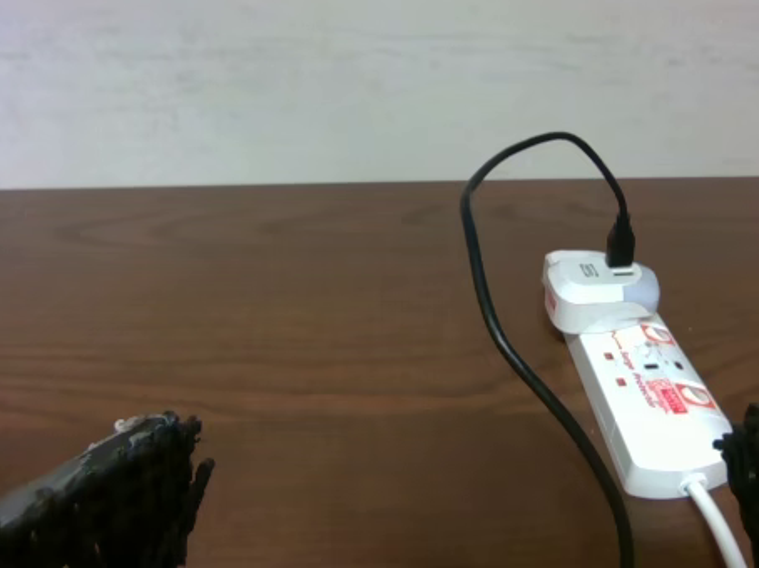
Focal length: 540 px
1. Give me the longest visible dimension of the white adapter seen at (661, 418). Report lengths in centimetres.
15cm
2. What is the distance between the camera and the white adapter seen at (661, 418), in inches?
11in
